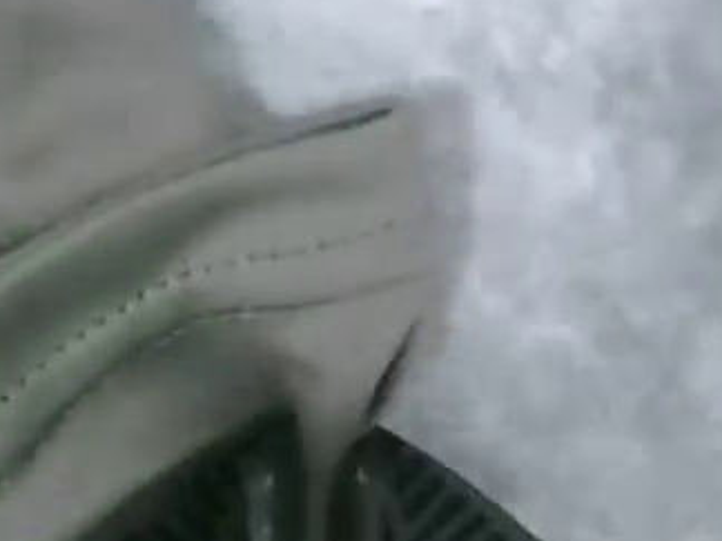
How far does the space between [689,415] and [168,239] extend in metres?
0.075

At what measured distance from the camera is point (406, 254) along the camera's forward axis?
0.404 feet

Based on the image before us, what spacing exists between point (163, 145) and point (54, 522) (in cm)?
4.9

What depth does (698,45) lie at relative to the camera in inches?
5.05

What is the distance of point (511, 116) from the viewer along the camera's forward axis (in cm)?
12.4

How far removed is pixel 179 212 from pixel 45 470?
37 mm

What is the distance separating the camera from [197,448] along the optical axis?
0.126 meters

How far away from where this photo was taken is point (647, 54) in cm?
12.7

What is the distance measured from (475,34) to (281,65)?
0.024 meters

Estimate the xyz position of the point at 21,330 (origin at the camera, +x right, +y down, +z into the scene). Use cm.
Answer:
(-4.0, 0.7, 11.8)

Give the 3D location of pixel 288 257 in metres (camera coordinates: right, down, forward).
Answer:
(-0.009, -0.002, 0.121)

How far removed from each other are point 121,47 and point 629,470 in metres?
0.087

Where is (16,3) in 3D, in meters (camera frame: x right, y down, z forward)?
(-0.037, -0.029, 0.109)

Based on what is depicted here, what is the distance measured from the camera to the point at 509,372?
0.433 ft

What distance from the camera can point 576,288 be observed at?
131 millimetres

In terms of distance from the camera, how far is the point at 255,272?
0.122 m

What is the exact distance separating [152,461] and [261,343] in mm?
21

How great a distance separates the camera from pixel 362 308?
0.405 ft
